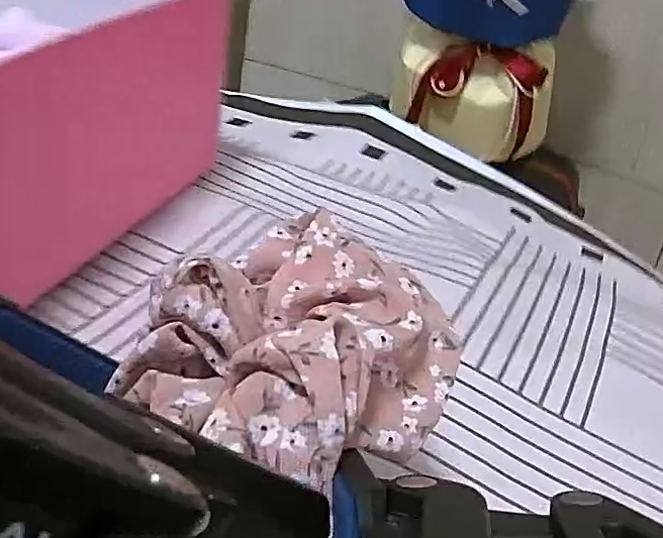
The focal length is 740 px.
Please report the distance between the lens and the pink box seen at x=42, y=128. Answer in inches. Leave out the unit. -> 10.4
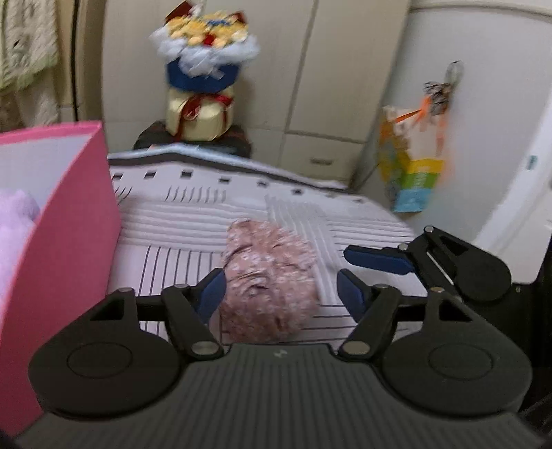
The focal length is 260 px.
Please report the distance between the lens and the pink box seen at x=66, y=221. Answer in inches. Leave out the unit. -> 4.5
